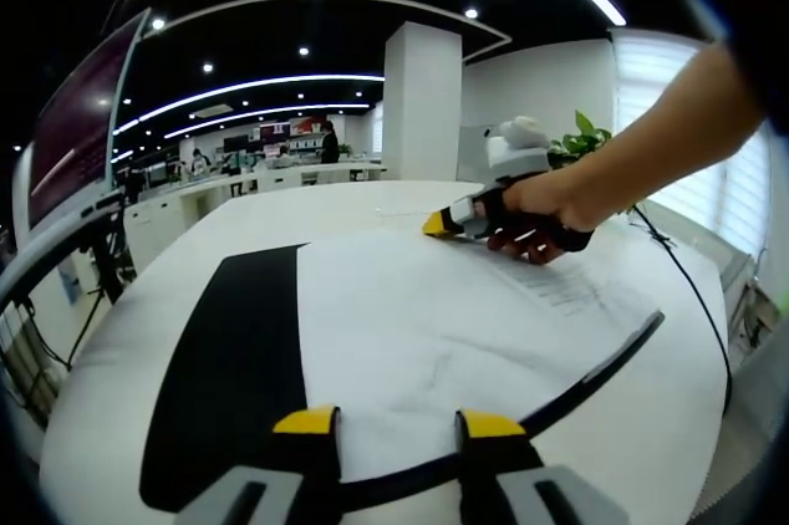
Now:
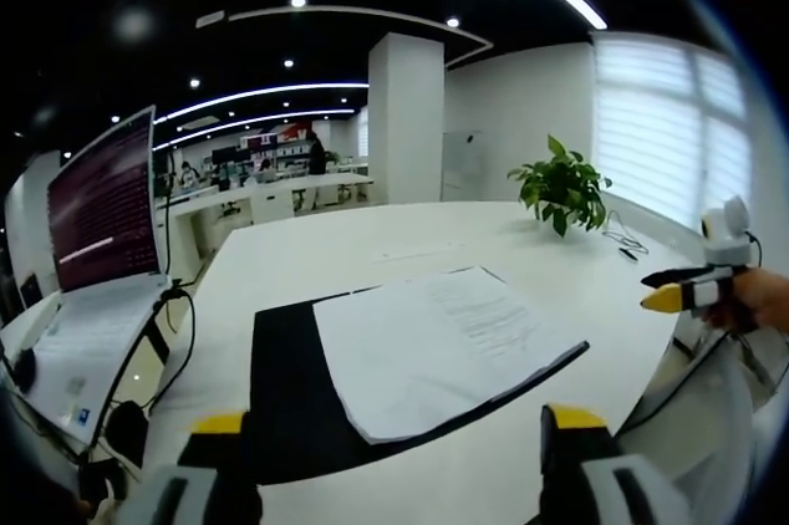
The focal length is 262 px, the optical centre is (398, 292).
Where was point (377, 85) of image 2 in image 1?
[393, 77]
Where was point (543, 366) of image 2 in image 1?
[633, 331]
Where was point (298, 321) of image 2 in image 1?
[273, 265]
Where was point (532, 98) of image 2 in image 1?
[550, 94]
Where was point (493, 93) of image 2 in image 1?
[511, 89]
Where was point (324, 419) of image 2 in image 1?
[269, 406]
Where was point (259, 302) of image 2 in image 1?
[233, 249]
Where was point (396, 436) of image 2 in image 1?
[415, 452]
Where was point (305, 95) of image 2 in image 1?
[320, 86]
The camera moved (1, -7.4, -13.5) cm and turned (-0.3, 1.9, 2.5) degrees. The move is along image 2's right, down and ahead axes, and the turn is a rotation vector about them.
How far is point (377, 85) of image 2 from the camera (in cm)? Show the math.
Same point in image 1: (393, 77)
Lens distortion: too large to triangulate
Estimated depth ≈ 236.5 cm
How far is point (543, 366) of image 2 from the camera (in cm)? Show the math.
Same point in image 1: (633, 331)
Lens distortion: too large to triangulate
Estimated depth ≈ 29.9 cm
